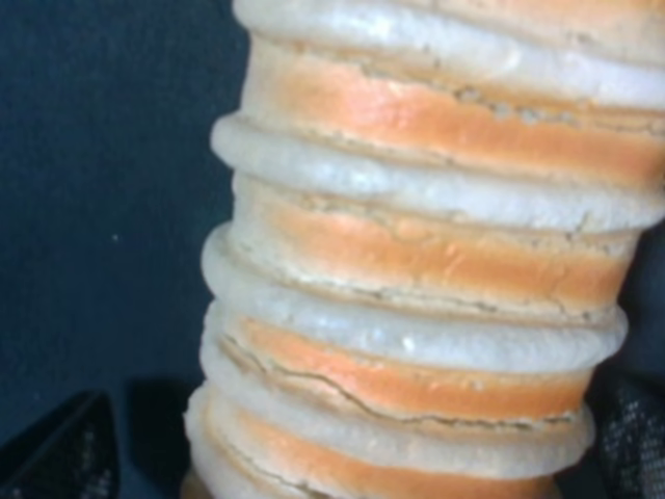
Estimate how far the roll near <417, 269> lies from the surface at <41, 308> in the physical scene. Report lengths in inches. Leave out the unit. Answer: 3.0
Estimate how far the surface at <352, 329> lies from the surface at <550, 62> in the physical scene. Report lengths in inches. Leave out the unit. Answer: 1.5
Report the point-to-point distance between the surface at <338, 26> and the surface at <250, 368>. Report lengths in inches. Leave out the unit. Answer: 1.8
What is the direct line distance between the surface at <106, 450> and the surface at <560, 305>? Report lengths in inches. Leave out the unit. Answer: 3.1
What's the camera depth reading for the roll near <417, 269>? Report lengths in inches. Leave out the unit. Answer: 3.0
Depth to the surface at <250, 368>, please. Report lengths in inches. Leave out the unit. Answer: 3.4
